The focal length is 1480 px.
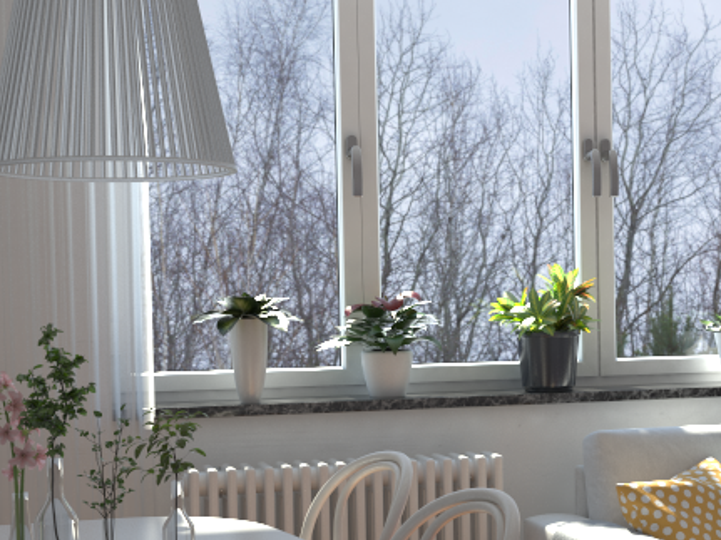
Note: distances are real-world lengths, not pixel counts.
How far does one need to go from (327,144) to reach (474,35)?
0.58 metres

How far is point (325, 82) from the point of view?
450cm

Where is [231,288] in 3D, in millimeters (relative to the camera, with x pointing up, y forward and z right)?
(-56, 4425, -377)

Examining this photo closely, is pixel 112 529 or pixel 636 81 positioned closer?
pixel 112 529

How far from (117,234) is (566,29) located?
159 cm

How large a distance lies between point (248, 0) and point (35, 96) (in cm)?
267

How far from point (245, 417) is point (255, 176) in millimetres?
744

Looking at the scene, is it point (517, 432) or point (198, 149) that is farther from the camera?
point (517, 432)

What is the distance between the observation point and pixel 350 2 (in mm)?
4485

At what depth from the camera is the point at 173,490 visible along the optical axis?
85.4 inches

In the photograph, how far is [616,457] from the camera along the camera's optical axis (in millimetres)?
4043

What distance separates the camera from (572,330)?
4.38 m

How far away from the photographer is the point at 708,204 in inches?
188

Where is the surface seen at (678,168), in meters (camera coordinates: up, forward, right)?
(0.33, 4.74, 1.02)

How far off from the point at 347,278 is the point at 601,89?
3.32ft

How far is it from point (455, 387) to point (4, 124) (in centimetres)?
297

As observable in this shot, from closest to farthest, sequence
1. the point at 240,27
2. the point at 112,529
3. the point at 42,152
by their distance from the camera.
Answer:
the point at 42,152 → the point at 112,529 → the point at 240,27

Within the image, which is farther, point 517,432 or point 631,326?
point 631,326

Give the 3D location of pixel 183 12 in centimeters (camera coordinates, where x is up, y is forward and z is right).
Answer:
(29, 173, -20)

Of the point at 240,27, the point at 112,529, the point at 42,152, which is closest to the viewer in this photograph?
the point at 42,152

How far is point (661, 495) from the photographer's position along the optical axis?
3.75 metres

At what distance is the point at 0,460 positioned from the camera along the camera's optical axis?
155 inches

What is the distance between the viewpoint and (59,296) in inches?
157
